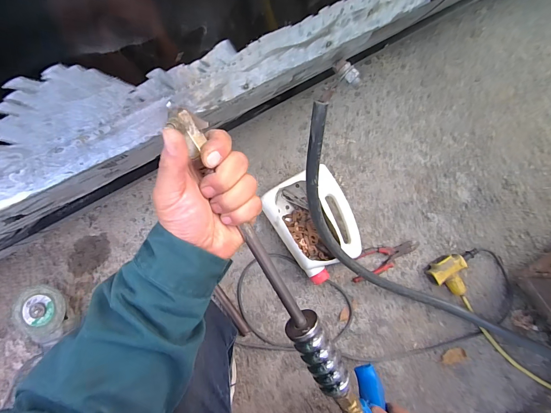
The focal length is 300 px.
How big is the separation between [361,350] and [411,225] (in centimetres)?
32.1

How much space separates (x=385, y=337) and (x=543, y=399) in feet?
1.246

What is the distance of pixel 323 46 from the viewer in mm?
339

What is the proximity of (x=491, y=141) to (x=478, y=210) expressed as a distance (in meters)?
0.199

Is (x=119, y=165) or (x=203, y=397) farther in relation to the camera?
(x=203, y=397)

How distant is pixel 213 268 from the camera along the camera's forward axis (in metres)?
0.294

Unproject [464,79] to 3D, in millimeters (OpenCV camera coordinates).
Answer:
(528, -355, 841)

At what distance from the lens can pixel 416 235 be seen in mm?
745

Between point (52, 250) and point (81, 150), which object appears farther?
point (52, 250)

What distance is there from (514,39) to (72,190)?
1160 millimetres

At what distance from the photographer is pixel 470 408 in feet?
2.229

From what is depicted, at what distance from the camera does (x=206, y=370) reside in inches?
14.43

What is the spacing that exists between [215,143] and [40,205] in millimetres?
211

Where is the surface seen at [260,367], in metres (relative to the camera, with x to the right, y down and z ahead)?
(-0.034, 0.361, 0.676)

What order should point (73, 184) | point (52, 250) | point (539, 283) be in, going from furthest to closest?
point (52, 250) → point (539, 283) → point (73, 184)

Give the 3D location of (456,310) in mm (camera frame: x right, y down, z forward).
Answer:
(412, 236, 685)

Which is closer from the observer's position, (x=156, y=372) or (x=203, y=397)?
(x=156, y=372)

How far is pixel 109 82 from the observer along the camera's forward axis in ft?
0.777

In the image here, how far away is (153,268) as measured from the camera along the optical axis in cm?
26.6

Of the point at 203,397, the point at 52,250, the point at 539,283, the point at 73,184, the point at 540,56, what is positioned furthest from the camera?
the point at 540,56

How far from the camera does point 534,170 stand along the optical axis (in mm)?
788

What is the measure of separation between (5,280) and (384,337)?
0.892 meters

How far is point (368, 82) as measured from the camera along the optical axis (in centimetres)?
82.7
